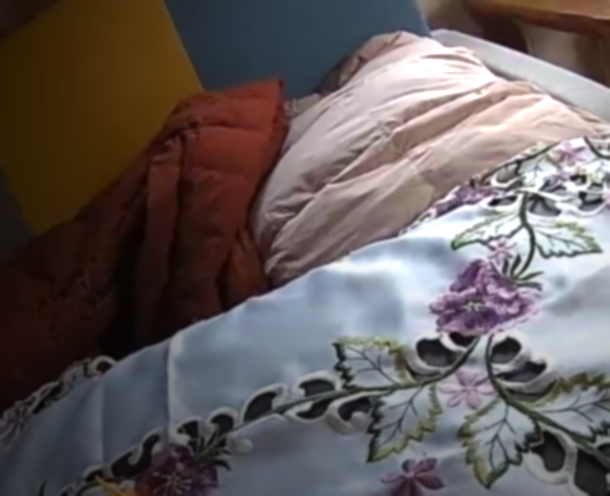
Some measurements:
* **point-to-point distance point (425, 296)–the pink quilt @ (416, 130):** 0.234 m
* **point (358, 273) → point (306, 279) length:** 0.045 m
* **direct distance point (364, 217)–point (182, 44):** 0.515 m
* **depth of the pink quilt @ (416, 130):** 0.506 m
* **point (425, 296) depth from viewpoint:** 0.327 m
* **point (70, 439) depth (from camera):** 0.358 m
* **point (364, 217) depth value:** 0.483 m
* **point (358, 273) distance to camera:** 0.372 m
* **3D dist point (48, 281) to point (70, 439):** 0.419 m
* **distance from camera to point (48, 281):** 0.716 m
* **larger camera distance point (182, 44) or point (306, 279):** point (182, 44)
